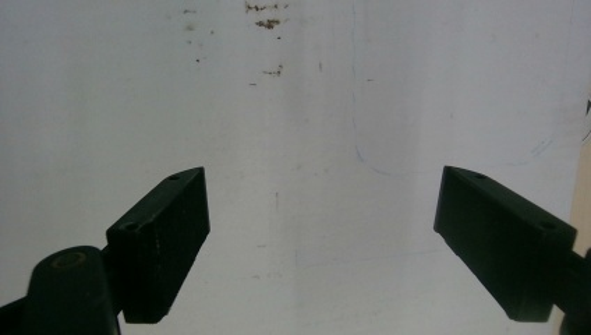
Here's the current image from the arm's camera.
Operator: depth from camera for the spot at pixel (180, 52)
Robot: The depth of the spot at pixel (180, 52) is 0.210 meters.
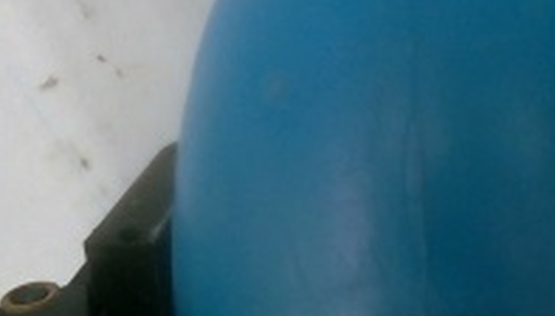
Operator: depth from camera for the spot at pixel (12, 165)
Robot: The depth of the spot at pixel (12, 165) is 0.250 meters.
